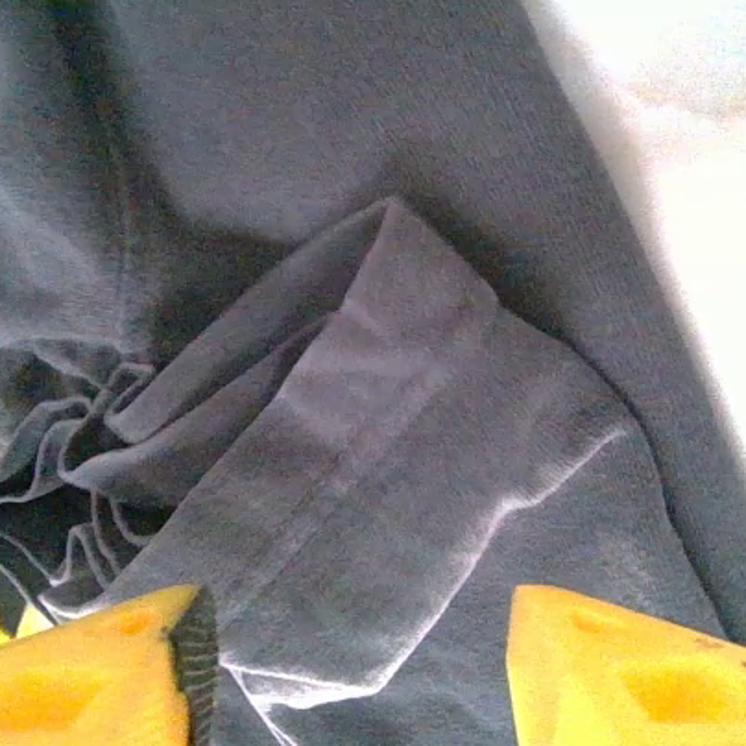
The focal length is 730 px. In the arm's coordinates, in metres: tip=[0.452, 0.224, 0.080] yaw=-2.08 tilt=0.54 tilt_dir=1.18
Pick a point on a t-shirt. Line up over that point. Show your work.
T-shirt: pixel (375, 414)
Where the gripper would land: (508, 415)
Offset right in the picture ≈ -0.022 m
Offset up in the picture ≈ -0.001 m
Picture right, in the arm's axes = (cos(yaw), sin(yaw)) = (cos(-2.08), sin(-2.08)) = (-0.487, -0.873)
Picture up, in the arm's axes = (-sin(yaw), cos(yaw)) = (0.873, -0.487)
Move = offset right * picture right + offset up * picture up = -0.022 * (-0.487, -0.873) + (-0.001) * (0.873, -0.487) = (0.010, 0.020) m
Target = tip + move = (0.452, 0.224) + (0.010, 0.020) = (0.462, 0.244) m
Distance to move = sqrt(0.010^2 + 0.020^2) = 0.022 m
Already lined up (within 0.02 m)? 0.022 >= 0.02, so no
